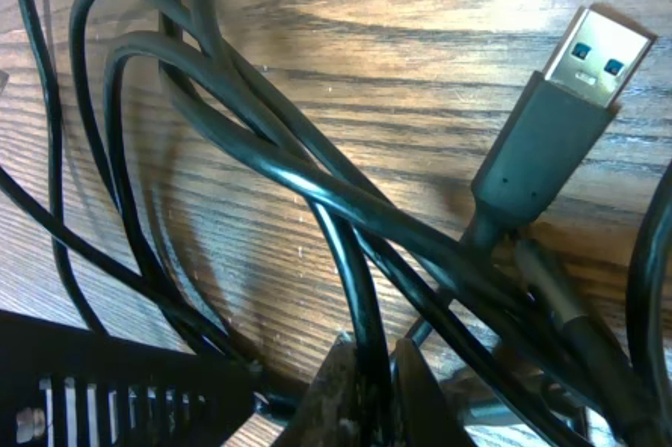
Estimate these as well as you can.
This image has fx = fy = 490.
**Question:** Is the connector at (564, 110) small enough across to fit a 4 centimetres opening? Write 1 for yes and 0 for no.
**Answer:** 1

